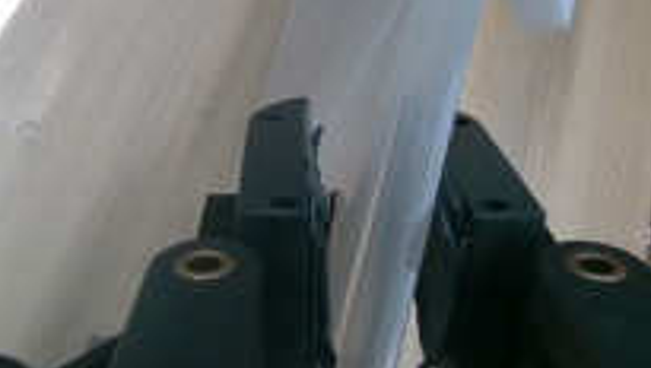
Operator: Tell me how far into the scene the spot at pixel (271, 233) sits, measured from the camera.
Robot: 80 millimetres.
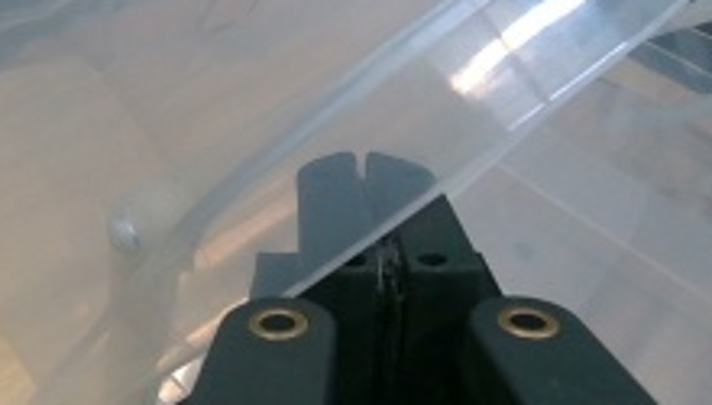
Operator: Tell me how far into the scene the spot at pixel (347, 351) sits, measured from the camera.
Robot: 87 millimetres.
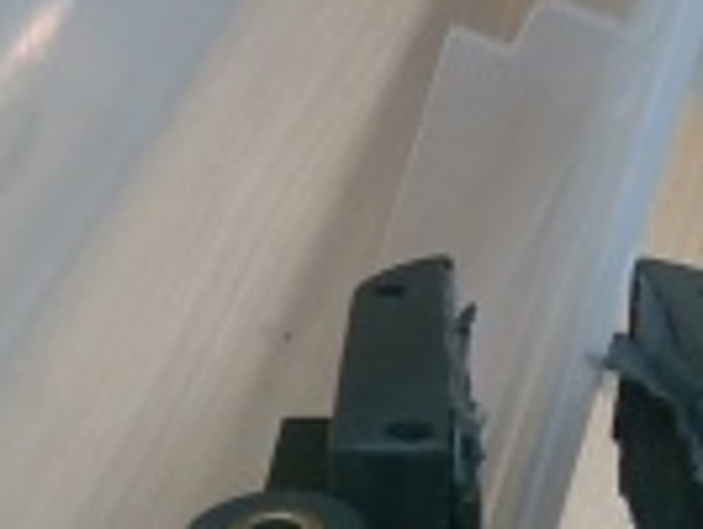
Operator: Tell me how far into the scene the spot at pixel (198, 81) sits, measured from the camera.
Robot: 228 millimetres.
